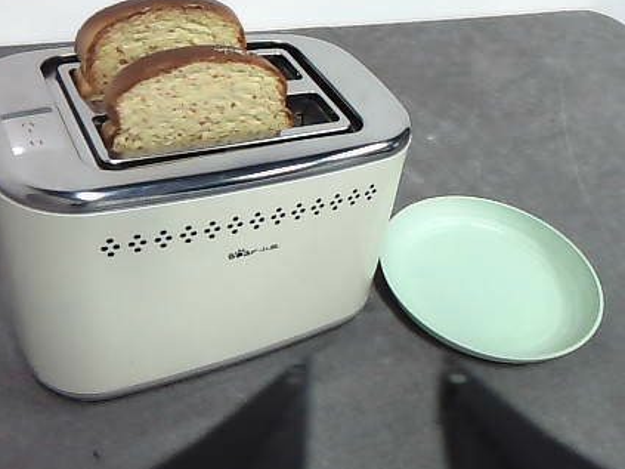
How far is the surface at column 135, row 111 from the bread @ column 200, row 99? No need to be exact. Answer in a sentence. The surface at column 135, row 111 and the bread @ column 200, row 99 are 3 cm apart.
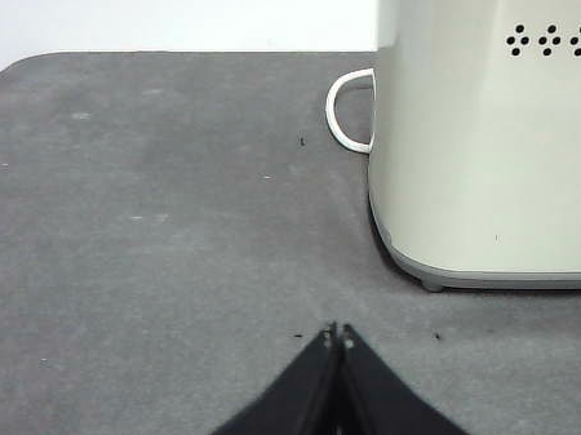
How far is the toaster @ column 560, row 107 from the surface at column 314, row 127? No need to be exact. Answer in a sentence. The toaster @ column 560, row 107 and the surface at column 314, row 127 are 31 cm apart.
